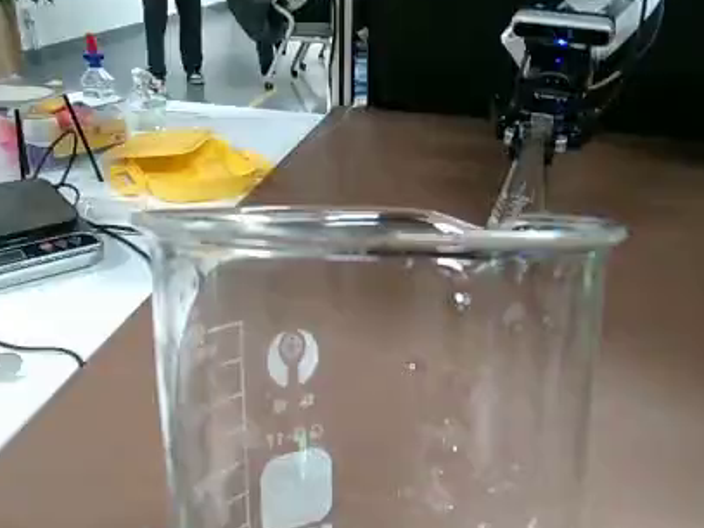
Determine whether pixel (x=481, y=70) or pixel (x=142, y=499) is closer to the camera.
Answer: Pixel (x=142, y=499) is in front.
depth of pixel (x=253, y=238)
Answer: 13.7 centimeters, roughly.
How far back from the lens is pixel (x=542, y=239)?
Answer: 14.1 centimeters, roughly.
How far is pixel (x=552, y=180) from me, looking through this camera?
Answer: It's about 104.5 centimeters away.
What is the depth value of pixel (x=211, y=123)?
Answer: Maybe 128.1 centimeters.
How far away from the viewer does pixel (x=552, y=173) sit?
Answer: It's about 107.1 centimeters away.
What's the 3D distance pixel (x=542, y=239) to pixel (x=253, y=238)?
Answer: My estimate is 6.0 centimeters.
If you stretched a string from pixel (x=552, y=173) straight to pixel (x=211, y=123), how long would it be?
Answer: It's about 62.1 centimeters.
